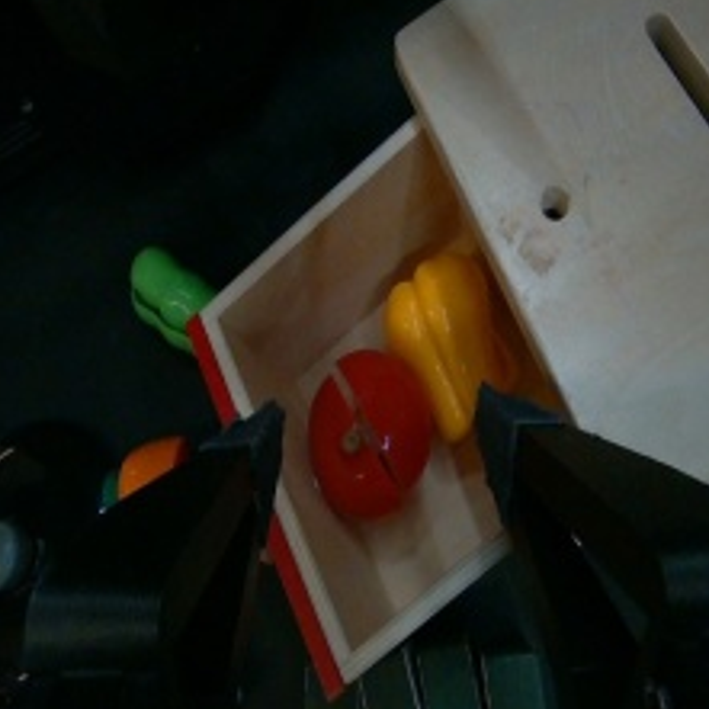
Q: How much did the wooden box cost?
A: I can't tell its price from the photo.
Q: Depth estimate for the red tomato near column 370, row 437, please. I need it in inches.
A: 7.6 inches or so.
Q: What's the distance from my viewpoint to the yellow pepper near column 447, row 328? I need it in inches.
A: It's roughly 7.7 inches from the lens.
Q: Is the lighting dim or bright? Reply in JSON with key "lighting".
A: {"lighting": "dim"}
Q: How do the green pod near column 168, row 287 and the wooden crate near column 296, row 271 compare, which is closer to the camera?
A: The wooden crate, it seems.
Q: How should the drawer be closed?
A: Push its front gently inward
